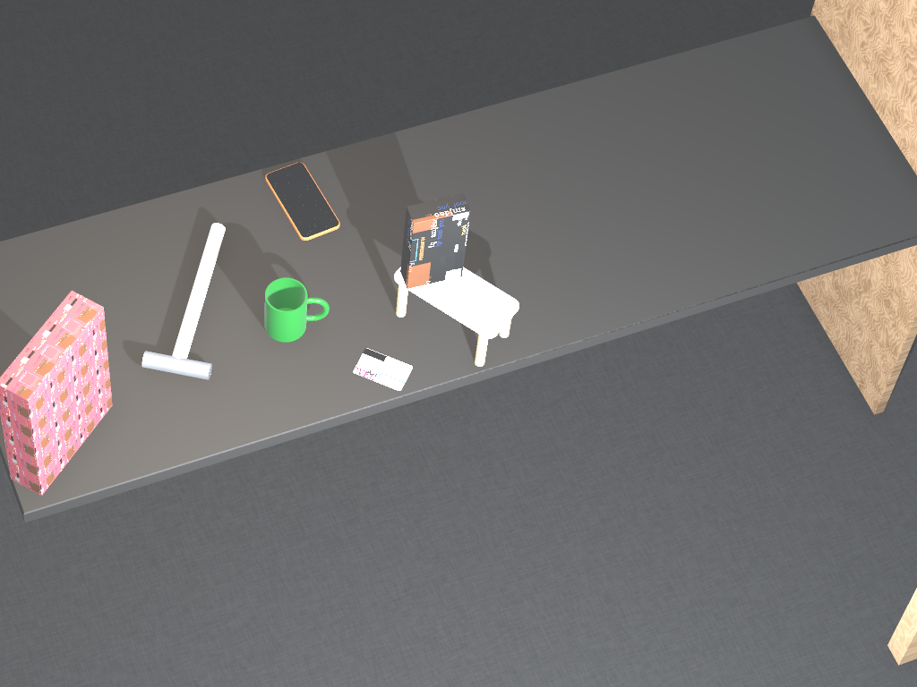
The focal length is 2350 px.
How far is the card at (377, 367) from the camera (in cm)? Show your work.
Real size: about 8.5 cm
Opposite edges: (359, 360), (407, 379)
Size in the image = sqrt((407 - 359)^2 + (379 - 360)^2) = 52 px
Depth = focal length * real size / size in the image = 2350 * 8.5 / 52 = 384.1 cm
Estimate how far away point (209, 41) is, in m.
5.017
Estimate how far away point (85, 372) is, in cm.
360.6
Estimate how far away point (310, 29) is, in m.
5.057
